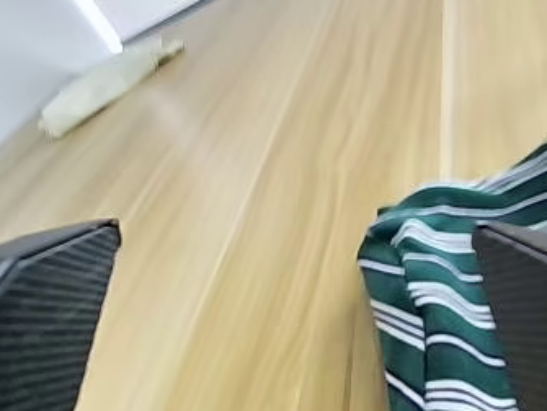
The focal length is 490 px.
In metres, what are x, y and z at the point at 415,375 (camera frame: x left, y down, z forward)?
(-0.046, 0.055, 0.163)

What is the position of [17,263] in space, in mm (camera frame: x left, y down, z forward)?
(36, 8, 71)

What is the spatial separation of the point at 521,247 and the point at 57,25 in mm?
941

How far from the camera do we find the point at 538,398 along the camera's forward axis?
7.4 cm

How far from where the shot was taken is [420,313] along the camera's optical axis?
0.172m

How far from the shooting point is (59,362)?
0.256ft

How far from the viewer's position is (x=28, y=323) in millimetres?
70

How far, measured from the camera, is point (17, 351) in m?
0.068

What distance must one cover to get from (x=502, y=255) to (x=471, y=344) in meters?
0.086

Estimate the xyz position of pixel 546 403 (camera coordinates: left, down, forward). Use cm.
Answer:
(-3.9, 2.8, 7.2)

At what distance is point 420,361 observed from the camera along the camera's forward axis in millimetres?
165

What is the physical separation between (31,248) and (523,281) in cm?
7.5

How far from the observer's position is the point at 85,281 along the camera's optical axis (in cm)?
8.6

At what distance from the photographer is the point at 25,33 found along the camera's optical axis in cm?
81.7

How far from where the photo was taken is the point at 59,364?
0.078 m

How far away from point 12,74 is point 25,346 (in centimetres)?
85.6
